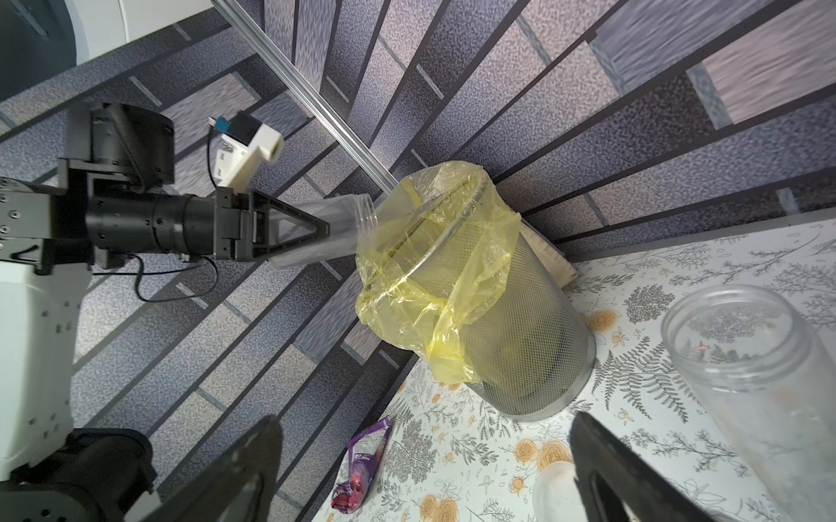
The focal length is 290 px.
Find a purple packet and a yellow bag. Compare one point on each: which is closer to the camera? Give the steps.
Purple packet: pixel (367, 446), depth ≈ 60.8 cm
Yellow bag: pixel (433, 259), depth ≈ 30.0 cm
Compare the depths: 30.0 < 60.8
Closer: yellow bag
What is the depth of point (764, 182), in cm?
35.9
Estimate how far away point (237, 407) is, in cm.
62.8
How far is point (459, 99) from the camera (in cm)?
53.7
